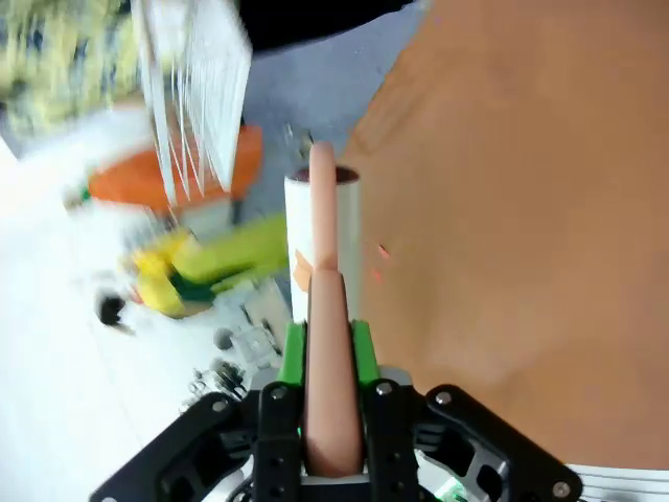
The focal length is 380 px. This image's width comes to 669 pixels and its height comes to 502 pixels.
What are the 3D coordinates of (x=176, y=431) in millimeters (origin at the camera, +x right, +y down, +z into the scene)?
(-45, 49, 93)

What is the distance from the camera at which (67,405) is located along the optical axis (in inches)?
140.94

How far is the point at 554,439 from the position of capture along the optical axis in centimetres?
41.7

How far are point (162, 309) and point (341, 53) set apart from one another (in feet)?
6.224

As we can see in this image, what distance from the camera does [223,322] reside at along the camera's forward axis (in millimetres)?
4857

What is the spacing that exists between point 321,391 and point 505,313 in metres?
0.403

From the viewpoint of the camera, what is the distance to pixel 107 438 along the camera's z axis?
375.6cm

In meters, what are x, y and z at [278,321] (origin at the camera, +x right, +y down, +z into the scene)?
(-0.320, 0.355, 2.111)

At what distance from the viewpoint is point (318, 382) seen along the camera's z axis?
0.379 ft

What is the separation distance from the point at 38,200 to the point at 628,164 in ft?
16.733

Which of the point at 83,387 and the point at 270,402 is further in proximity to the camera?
the point at 83,387

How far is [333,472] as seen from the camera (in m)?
0.092

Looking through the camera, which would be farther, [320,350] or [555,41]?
[555,41]

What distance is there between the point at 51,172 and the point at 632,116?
4.770 m

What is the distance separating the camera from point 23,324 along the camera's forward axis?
347.3 centimetres

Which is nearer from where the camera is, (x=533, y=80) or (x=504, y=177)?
(x=533, y=80)

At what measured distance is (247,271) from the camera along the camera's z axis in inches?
95.02
